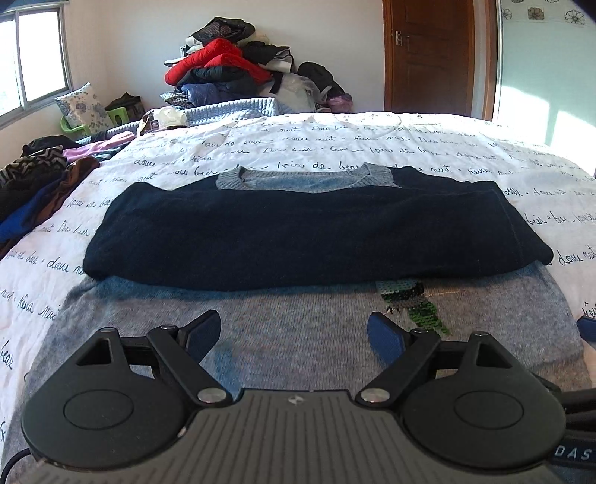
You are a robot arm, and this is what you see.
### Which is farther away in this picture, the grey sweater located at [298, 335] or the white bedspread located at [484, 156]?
It would be the white bedspread.

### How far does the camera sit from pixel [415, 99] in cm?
205.5 cm, roughly.

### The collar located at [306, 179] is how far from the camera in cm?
About 30.3 cm.

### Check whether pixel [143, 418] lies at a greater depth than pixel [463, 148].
no

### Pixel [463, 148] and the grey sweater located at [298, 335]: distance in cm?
It comes to 45.8 cm.

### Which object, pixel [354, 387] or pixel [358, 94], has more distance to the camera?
Pixel [358, 94] sits farther back.

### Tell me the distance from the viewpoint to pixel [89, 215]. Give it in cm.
32.1 cm.

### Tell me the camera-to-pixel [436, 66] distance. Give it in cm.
Approximately 183.3 cm.

